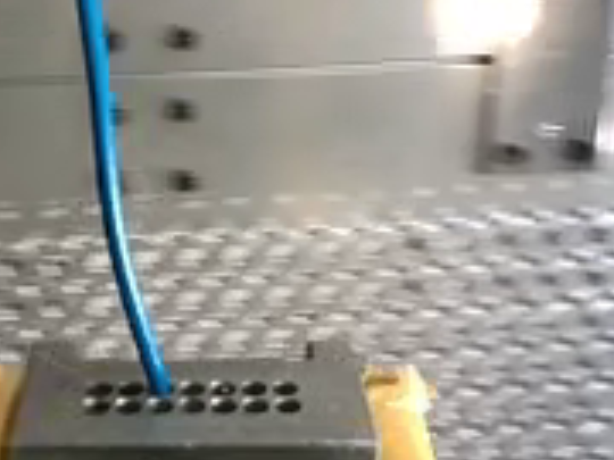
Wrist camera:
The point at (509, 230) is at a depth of 47 centimetres.
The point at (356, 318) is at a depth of 47 centimetres.
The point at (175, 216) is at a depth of 44 centimetres.
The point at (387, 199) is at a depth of 46 centimetres.
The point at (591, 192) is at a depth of 47 centimetres.
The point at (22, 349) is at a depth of 44 centimetres.
